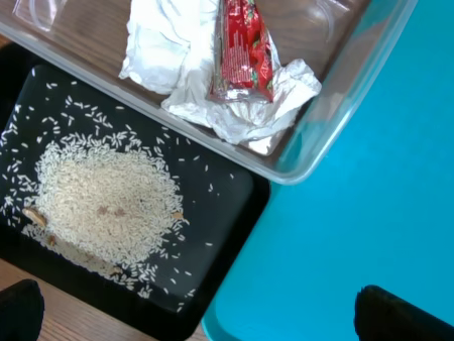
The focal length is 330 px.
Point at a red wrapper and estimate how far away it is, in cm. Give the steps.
Location: (243, 72)
Opposite edges: (215, 50), (270, 50)
Size in the image = 270 - 215 = 55 px
Physical size ≈ 4.6 cm
Distance = focal length * physical size / size in the image = 330 * 4.6 / 55 = 27.6 cm
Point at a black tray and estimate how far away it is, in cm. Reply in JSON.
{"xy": [166, 324], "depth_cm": 32.7}
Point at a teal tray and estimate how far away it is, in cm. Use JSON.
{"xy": [400, 220], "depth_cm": 31.9}
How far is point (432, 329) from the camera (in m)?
0.067
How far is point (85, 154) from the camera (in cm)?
32.3
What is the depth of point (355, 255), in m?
0.325
